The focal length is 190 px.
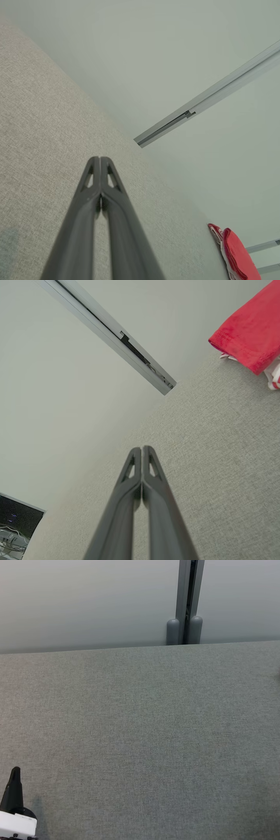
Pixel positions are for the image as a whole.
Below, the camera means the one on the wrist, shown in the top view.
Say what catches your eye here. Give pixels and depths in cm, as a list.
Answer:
- red garment (235, 250): 51.9 cm

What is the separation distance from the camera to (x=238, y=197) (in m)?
0.99

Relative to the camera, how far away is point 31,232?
148 mm

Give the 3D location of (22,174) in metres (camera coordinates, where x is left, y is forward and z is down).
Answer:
(0.110, 0.167, 0.033)

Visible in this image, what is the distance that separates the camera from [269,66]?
0.66 meters

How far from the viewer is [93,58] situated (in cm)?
60.6

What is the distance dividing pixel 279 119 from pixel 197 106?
293 millimetres

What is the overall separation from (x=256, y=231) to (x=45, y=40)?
4.348 ft

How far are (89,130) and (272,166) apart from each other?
851 millimetres

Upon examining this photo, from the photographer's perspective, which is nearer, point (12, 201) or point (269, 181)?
point (12, 201)

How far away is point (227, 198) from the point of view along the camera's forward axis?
0.99 metres

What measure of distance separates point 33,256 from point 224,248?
0.51 m

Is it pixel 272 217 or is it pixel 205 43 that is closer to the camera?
pixel 205 43

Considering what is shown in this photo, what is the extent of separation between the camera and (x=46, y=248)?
0.498 ft

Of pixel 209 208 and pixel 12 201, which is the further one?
pixel 209 208

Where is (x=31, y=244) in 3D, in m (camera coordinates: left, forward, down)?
(0.087, 0.143, 0.085)

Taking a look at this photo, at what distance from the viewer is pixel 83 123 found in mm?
306

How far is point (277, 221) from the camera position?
1.07 metres
